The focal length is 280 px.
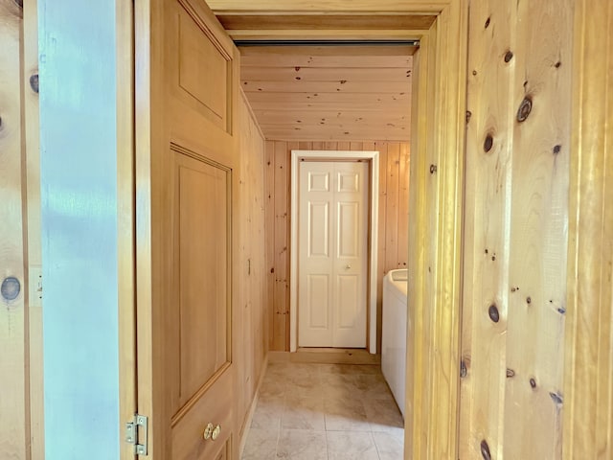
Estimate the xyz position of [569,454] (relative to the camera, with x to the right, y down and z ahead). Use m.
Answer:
(0.44, 0.37, 0.47)

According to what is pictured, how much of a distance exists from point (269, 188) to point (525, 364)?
105 inches

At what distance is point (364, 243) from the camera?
10.2 ft

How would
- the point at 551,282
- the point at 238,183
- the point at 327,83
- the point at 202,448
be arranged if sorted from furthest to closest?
1. the point at 327,83
2. the point at 238,183
3. the point at 202,448
4. the point at 551,282

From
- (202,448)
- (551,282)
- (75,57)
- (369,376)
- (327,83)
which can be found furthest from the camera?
(369,376)

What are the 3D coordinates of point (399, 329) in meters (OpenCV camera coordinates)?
(0.75, 0.79, 2.27)

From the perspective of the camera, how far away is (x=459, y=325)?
786 millimetres

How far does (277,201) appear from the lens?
302 cm

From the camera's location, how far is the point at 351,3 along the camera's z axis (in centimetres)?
83

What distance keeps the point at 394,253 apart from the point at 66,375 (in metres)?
2.79

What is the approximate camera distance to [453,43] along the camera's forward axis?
2.61 ft

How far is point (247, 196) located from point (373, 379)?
215 cm

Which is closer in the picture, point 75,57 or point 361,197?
point 75,57

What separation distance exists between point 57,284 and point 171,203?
31 cm

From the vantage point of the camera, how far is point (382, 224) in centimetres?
301

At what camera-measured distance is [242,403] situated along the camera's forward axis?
1.89m

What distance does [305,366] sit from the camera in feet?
9.78

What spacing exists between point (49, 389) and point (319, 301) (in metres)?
2.66

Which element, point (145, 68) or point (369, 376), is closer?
point (145, 68)

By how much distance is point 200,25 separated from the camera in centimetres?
74

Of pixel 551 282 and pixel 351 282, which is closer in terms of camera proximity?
pixel 551 282

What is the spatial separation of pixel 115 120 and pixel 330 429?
2.34 m

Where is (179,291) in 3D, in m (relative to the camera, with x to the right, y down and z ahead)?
(-0.30, 0.15, 0.67)
